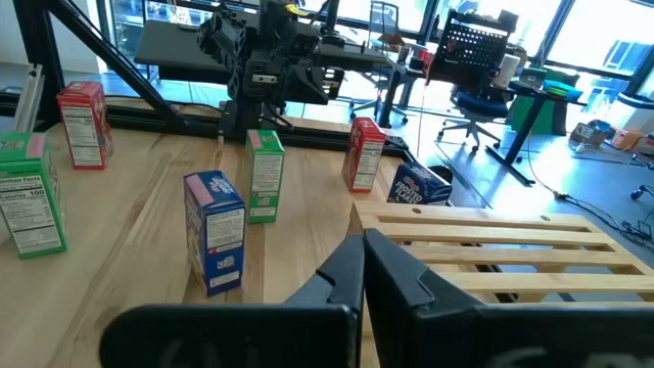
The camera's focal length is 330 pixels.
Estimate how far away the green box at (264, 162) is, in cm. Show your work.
Actual size ≈ 13.6 cm
Endpoints: (262, 221), (266, 129)
Size in the image = sqrt((266 - 262)^2 + (221 - 129)^2) = 92 px
Depth = focal length * actual size / size in the image = 330 * 13.6 / 92 = 48.8 cm
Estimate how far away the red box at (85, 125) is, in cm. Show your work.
Actual size ≈ 13.1 cm
Endpoints: (78, 82), (93, 168)
Size in the image = sqrt((93 - 78)^2 + (168 - 82)^2) = 87 px
Depth = focal length * actual size / size in the image = 330 * 13.1 / 87 = 49.7 cm
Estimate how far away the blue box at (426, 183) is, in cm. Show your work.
Actual size ≈ 8.1 cm
Endpoints: (394, 181), (451, 186)
Size in the image = sqrt((451 - 394)^2 + (186 - 181)^2) = 57 px
Depth = focal length * actual size / size in the image = 330 * 8.1 / 57 = 46.9 cm
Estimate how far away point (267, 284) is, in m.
0.41
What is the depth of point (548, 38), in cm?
384.2
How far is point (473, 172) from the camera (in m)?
3.04
